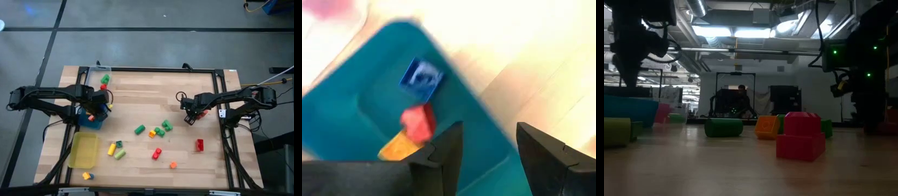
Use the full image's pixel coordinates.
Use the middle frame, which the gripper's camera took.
Can you estimate how wide the blue block near (422, 79) actually is, in millimetres? Answer: 32
Report the depth value at the red block near (419, 122). I need it in millimetres. Answer: 167
